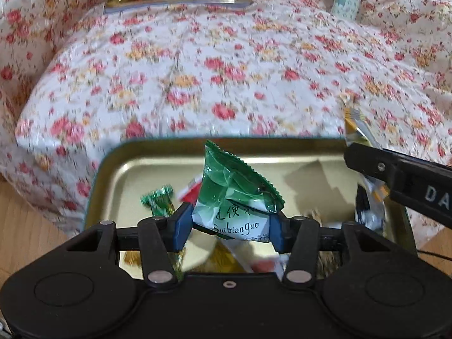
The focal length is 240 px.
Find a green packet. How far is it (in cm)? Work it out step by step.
Position in the image: (236, 202)
Edge pixels: (218, 235), (248, 165)
Apparent span = √((248 - 218)² + (235 - 165)²) = 76 px
Physical span ≈ 4.6 cm
Distance from the camera = focal length × physical span / apparent span = 240 × 4.6 / 76 = 14.5 cm
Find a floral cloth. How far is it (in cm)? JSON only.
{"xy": [71, 81], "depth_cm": 26.8}
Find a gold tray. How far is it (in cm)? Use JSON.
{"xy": [307, 170], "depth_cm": 24.6}
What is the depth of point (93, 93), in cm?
25.9
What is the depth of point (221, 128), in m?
0.25
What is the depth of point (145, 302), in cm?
4.9
